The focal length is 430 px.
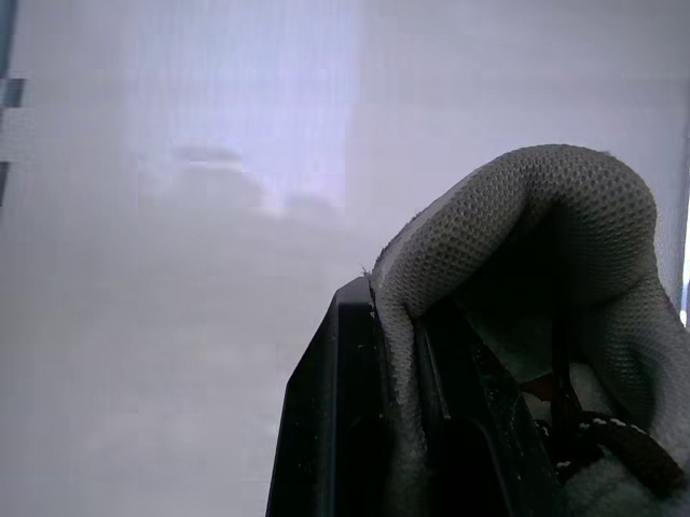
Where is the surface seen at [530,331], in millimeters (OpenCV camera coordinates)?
(40, 16, 91)

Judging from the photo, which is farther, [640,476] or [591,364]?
[591,364]

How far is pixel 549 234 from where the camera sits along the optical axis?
2.87 inches

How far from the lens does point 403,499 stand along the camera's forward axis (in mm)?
62

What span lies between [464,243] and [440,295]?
1.0 cm

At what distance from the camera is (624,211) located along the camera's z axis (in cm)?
6.4

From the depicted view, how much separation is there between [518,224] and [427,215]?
0.015m

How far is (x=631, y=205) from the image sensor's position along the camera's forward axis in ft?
0.211

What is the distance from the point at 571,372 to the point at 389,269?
0.155ft

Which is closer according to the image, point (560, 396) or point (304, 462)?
point (304, 462)

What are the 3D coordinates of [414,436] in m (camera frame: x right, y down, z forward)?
(0.010, 0.027, 0.064)

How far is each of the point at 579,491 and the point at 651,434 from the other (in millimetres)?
15

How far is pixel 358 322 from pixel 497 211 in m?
0.028

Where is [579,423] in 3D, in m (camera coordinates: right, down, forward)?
(0.041, 0.029, 0.074)

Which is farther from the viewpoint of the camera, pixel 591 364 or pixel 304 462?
pixel 591 364

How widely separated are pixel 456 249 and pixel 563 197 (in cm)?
1.9

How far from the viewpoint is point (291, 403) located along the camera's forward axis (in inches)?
2.46

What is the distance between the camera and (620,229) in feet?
0.214

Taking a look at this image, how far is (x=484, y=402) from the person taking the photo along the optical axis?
0.061 metres

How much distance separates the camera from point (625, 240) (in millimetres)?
66

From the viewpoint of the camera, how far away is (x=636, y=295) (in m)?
0.073
